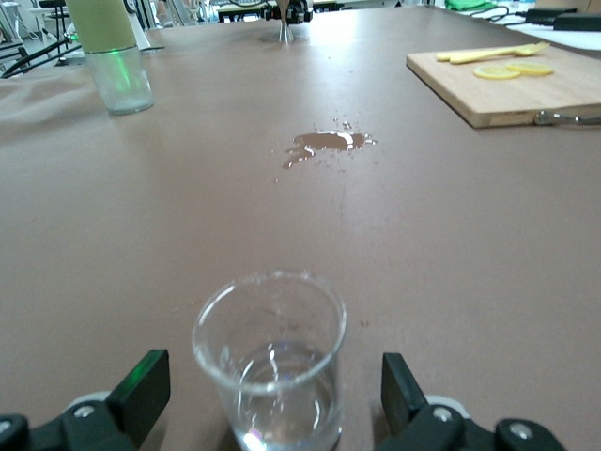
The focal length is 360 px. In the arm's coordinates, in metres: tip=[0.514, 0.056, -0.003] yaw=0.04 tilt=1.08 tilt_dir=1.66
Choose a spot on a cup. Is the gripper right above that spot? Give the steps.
Cup: at (271, 371)
Spot straight below the gripper: (280, 367)
Offset right in the image ≈ -0.004 m
Offset up in the image ≈ -0.001 m
Image right, in the arm's axes = (cos(yaw), sin(yaw)) = (cos(0.04), sin(0.04)) = (0.999, 0.040)
Image up, in the arm's axes = (-sin(yaw), cos(yaw)) = (-0.040, 0.999)
Move = offset right × image right + offset up × image up = -0.004 × (0.999, 0.040) + (-0.001) × (-0.040, 0.999) = (-0.004, -0.001) m
New position = tip + move = (0.514, 0.056) + (-0.004, -0.001) = (0.510, 0.055) m
Length of the move = √((-0.004)² + (-0.001)²) = 0.004 m
Lined up (within 0.02 m)? 0.004 < 0.02, so yes
